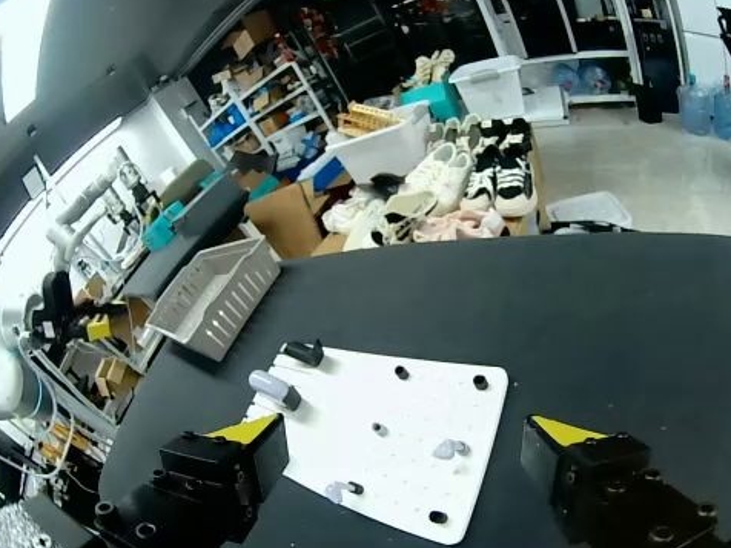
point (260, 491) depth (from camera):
0.075 metres.
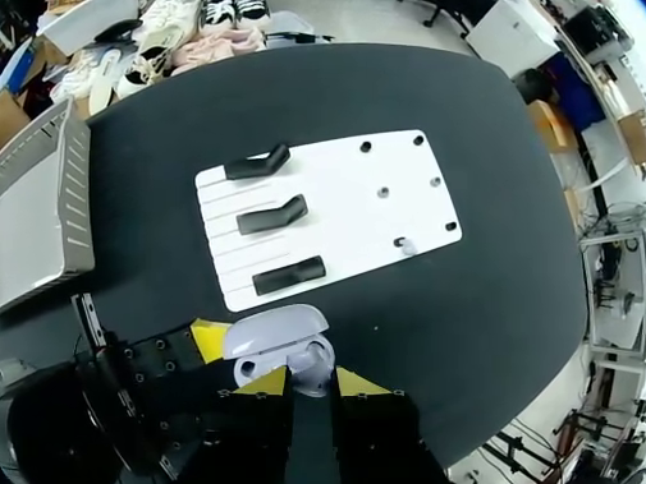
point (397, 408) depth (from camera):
0.076 metres.
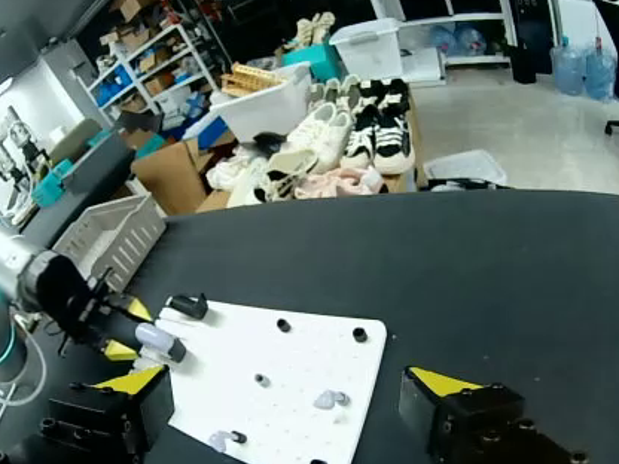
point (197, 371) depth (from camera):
0.303 metres.
